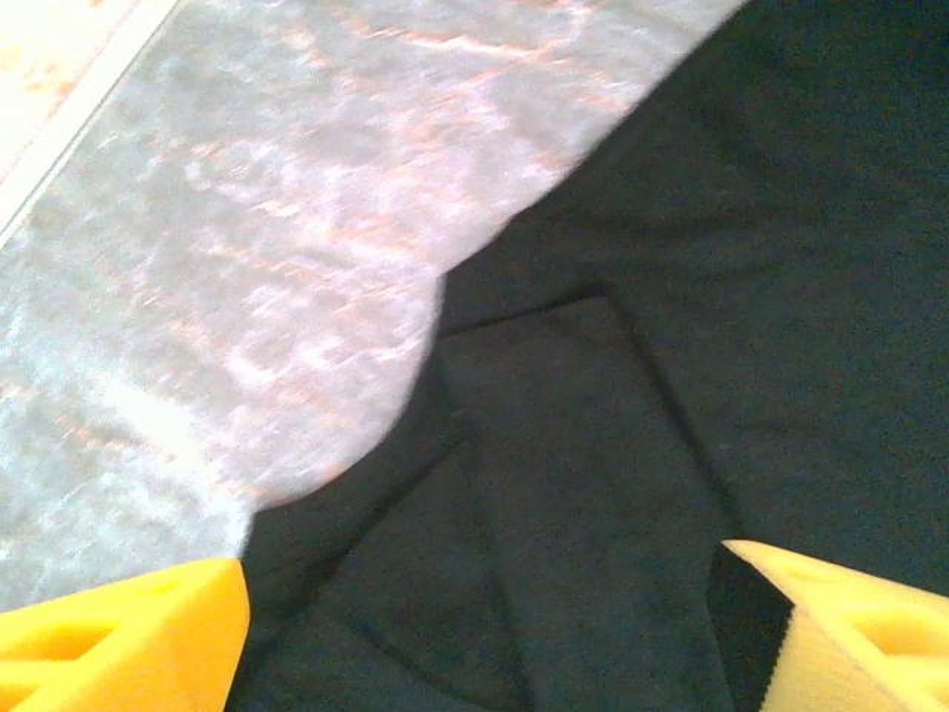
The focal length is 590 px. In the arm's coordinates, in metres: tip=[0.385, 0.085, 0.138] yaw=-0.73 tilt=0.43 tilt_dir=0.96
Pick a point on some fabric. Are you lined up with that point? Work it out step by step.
Fabric: at (690, 356)
Spot straight below the gripper: (495, 440)
Offset right in the picture ~ 0.070 m
Offset up in the picture ~ 0.031 m
Picture right, in the arm's axes = (cos(yaw), sin(yaw)) = (cos(-0.73), sin(-0.73)) = (0.745, -0.667)
Picture up, in the arm's axes = (-sin(yaw), cos(yaw)) = (0.667, 0.745)
Move = offset right * picture right + offset up * picture up = 0.070 * (0.745, -0.667) + 0.031 * (0.667, 0.745) = (0.073, -0.024) m
Target = tip + move = (0.385, 0.085) + (0.073, -0.024) = (0.458, 0.061) m
Distance to move = sqrt(0.073**2 + (-0.024)**2) = 0.077 m
Lined up (within 0.02 m)? 0.077 >= 0.02, so no
